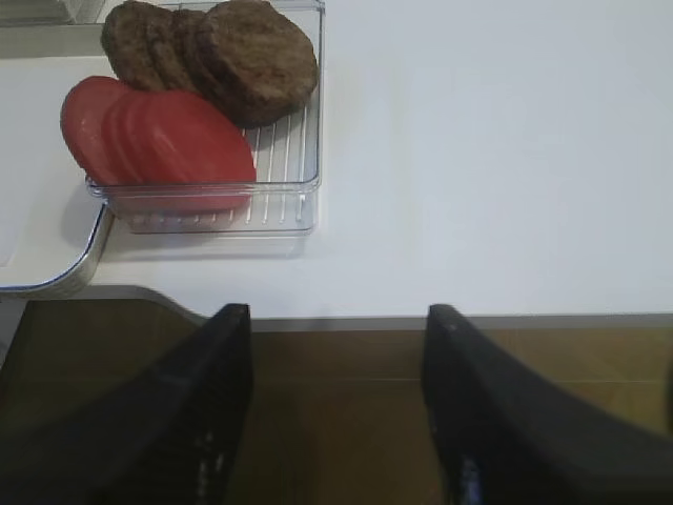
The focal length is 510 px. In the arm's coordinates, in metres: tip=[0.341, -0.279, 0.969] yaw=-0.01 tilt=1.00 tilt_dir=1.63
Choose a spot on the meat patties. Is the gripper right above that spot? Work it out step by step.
Meat patties: pixel (259, 62)
Where the gripper would land: (365, 474)
Offset right in the picture ≈ -0.065 m
Offset up in the picture ≈ 0.253 m
Picture right, in the arm's axes = (cos(yaw), sin(yaw)) = (cos(-0.01), sin(-0.01)) = (1.000, -0.010)
Picture up, in the arm's axes = (-sin(yaw), cos(yaw)) = (0.010, 1.000)
Move = offset right · picture right + offset up · picture up = -0.065 · (1.000, -0.010) + 0.253 · (0.010, 1.000) = (-0.062, 0.254) m
Target = tip + move = (0.341, -0.279) + (-0.062, 0.254) = (0.279, -0.025) m
Length of the move = √((-0.062)² + 0.254²) = 0.261 m
Lined up (within 0.02 m)? 0.261 ≥ 0.02, so no
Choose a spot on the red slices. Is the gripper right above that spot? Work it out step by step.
Red slices: pixel (179, 142)
Where the gripper would land: (365, 474)
Offset right in the picture ≈ -0.101 m
Offset up in the picture ≈ 0.165 m
Picture right, in the arm's axes = (cos(yaw), sin(yaw)) = (cos(-0.01), sin(-0.01)) = (1.000, -0.010)
Picture up, in the arm's axes = (-sin(yaw), cos(yaw)) = (0.010, 1.000)
Move = offset right · picture right + offset up · picture up = -0.101 · (1.000, -0.010) + 0.165 · (0.010, 1.000) = (-0.099, 0.166) m
Target = tip + move = (0.341, -0.279) + (-0.099, 0.166) = (0.242, -0.113) m
Length of the move = √((-0.099)² + 0.166²) = 0.193 m
Lined up (within 0.02 m)? 0.193 ≥ 0.02, so no
